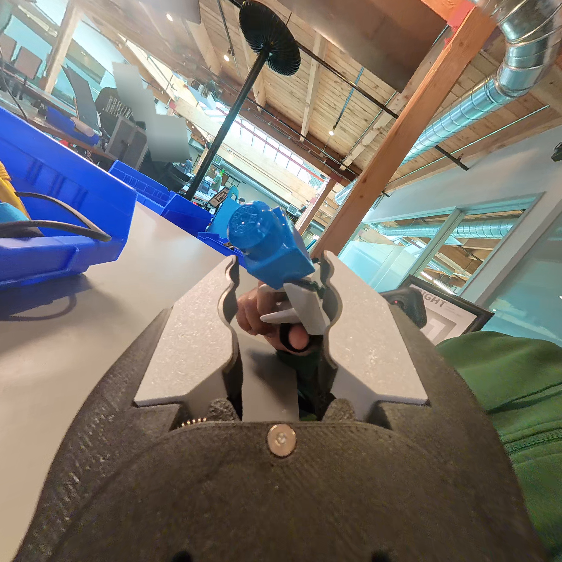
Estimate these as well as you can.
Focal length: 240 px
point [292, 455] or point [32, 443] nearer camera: point [292, 455]
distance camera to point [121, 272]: 293 millimetres
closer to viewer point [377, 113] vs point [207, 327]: point [207, 327]
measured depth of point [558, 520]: 148 millimetres
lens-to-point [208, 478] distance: 45 millimetres
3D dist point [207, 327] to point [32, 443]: 116 millimetres
